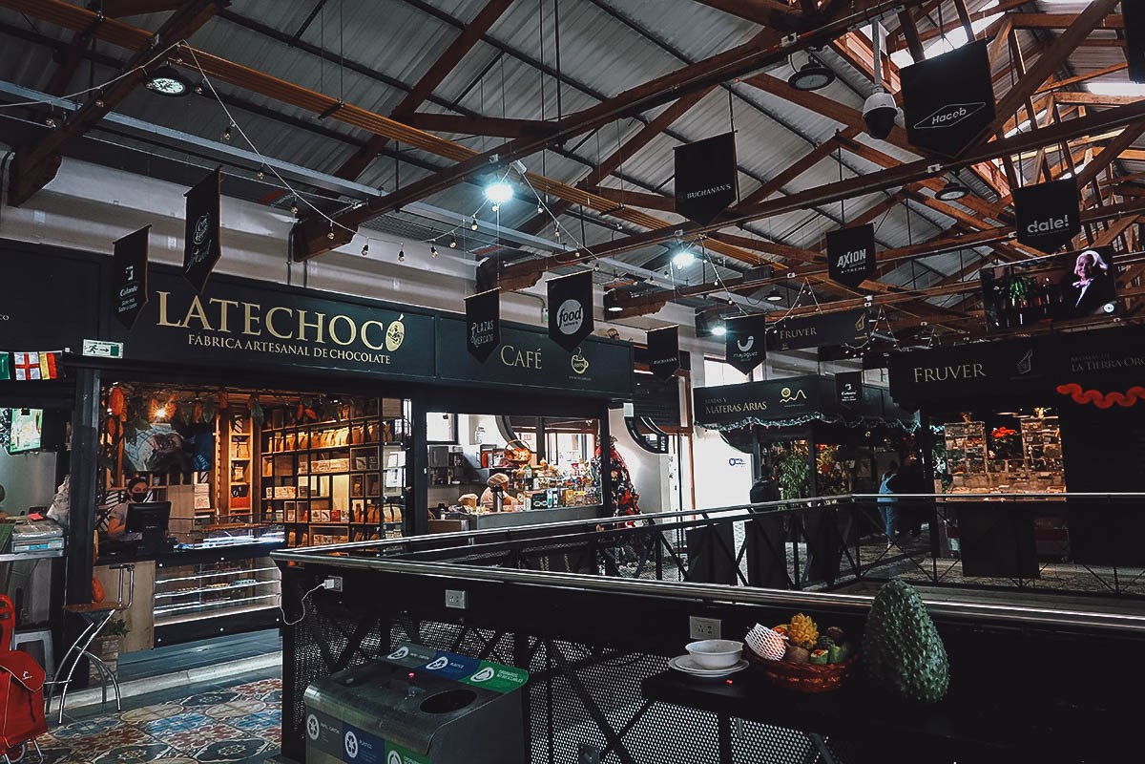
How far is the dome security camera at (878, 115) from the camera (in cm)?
560.5
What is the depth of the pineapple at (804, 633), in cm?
209.6
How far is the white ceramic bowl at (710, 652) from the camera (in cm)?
219.3
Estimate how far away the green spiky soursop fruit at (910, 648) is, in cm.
190.2
